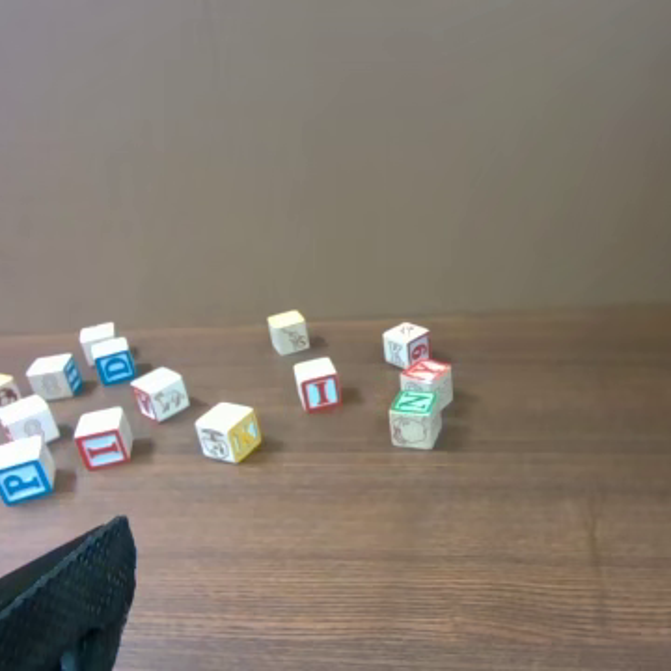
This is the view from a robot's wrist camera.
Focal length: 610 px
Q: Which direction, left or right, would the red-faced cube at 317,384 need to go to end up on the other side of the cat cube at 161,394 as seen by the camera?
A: left
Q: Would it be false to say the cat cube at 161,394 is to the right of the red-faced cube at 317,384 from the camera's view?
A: yes
